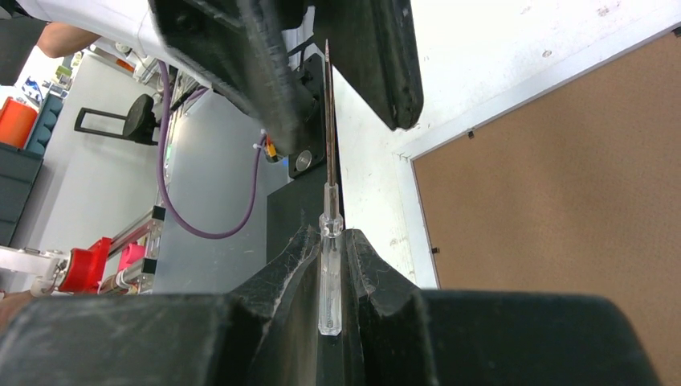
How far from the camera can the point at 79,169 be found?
2.15 meters

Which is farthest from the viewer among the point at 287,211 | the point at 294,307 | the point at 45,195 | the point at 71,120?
the point at 71,120

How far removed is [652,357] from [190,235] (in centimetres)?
65.3

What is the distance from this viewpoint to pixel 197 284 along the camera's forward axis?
581mm

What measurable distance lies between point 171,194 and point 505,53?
2.364 ft

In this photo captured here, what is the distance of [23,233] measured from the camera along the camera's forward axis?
1.85 meters

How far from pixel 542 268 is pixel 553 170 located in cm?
7.0

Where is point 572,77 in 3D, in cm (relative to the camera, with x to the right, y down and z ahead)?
(17.2, -8.4, 25.2)

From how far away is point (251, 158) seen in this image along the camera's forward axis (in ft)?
1.92

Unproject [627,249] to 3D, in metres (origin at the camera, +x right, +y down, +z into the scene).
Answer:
(0.172, 0.034, 0.204)

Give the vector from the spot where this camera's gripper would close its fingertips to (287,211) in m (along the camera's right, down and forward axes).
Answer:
(-0.064, 0.007, 0.320)

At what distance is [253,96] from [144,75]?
4.863 feet

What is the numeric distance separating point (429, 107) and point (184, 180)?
0.59 m

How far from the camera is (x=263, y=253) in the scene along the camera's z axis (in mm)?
478

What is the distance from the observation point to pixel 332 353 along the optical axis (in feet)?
1.13

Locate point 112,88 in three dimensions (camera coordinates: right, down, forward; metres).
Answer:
(-1.619, -0.751, 2.481)

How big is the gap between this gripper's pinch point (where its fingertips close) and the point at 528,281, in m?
0.16

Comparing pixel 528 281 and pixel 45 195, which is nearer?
pixel 528 281

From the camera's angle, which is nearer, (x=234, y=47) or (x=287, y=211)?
(x=234, y=47)

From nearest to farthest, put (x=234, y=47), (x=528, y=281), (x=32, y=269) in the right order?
(x=234, y=47), (x=528, y=281), (x=32, y=269)

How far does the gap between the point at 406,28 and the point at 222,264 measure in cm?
51.2

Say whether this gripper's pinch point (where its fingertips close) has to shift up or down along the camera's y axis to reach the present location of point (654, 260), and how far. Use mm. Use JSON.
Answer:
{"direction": "down", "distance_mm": 20}

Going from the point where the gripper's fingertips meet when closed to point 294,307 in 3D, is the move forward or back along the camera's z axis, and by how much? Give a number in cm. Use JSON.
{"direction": "back", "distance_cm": 8.3}

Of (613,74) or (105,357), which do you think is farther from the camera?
(613,74)

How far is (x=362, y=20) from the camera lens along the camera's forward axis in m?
0.12

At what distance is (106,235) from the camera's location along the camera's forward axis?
2099 millimetres

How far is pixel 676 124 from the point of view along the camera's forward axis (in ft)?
0.68
